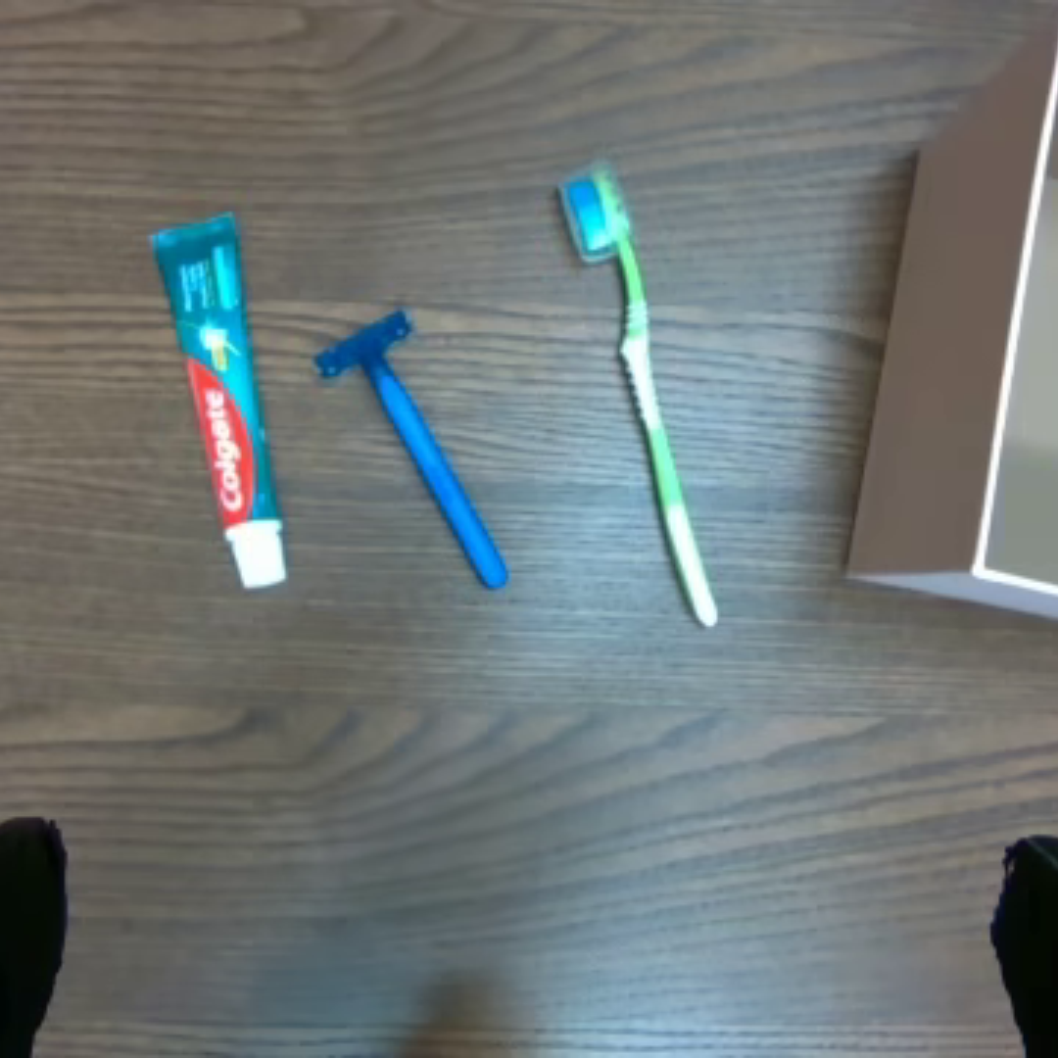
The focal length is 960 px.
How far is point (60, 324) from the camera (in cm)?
37.5
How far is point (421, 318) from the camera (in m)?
0.383
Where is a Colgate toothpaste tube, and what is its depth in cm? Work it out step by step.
Location: (198, 251)
Edge pixels: (192, 224), (264, 585)
Size in the image = sqrt((264 - 192)^2 + (585 - 224)^2) = 368 px
True size: about 14.5 cm
Depth = focal length * true size / size in the image = 960 * 14.5 / 368 = 37.8 cm
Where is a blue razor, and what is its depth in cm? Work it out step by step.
Location: (362, 351)
Edge pixels: (359, 334), (485, 586)
Size in the image = sqrt((485 - 359)^2 + (586 - 334)^2) = 282 px
True size: about 10.9 cm
Depth = focal length * true size / size in the image = 960 * 10.9 / 282 = 37.1 cm
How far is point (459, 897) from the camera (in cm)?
36.9
